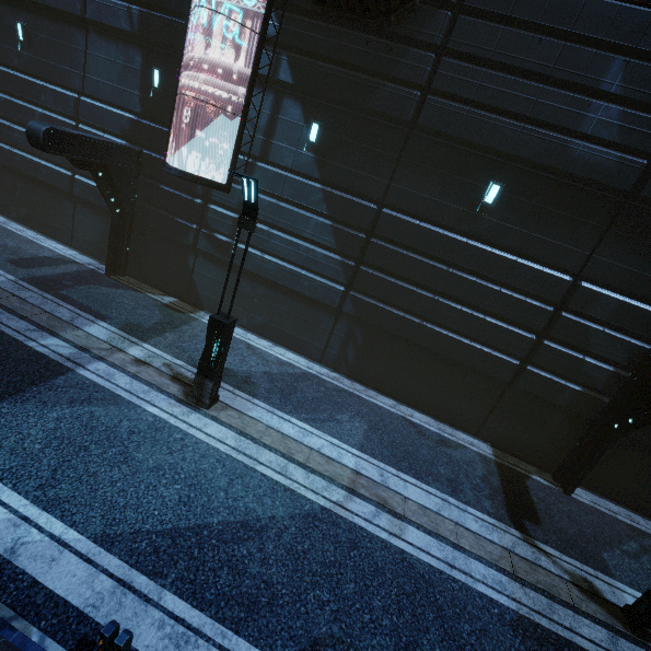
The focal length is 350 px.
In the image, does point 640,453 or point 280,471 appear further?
point 640,453

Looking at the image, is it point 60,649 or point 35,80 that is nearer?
point 60,649

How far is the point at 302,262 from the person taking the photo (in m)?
12.1

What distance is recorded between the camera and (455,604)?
6.49 metres

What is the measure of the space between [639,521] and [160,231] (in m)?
18.9

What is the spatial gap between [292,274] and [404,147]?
5.30 metres

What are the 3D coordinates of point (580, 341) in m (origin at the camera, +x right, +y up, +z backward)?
(7.43, -0.48, -10.41)

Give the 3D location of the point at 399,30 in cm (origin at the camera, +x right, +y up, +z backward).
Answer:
(201, 802, -957)

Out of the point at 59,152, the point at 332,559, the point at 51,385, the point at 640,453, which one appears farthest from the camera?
the point at 640,453

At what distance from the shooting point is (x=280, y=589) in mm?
5657

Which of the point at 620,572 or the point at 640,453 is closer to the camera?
the point at 620,572

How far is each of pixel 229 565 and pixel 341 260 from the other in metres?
8.80

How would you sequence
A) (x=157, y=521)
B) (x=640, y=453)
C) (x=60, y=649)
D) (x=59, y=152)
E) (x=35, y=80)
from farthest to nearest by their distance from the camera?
(x=35, y=80) → (x=640, y=453) → (x=59, y=152) → (x=157, y=521) → (x=60, y=649)

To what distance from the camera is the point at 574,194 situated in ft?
31.8

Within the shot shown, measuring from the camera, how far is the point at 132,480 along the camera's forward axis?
21.1 feet

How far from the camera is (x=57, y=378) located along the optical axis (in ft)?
26.4

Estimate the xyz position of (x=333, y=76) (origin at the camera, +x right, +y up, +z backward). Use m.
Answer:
(0.21, 7.32, -10.30)

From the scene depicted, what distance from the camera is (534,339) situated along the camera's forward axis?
10744mm

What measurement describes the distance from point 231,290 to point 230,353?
292 cm

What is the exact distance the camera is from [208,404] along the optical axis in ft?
28.4

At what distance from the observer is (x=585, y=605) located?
24.5 feet

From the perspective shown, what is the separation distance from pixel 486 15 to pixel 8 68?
1761cm

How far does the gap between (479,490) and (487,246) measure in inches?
273
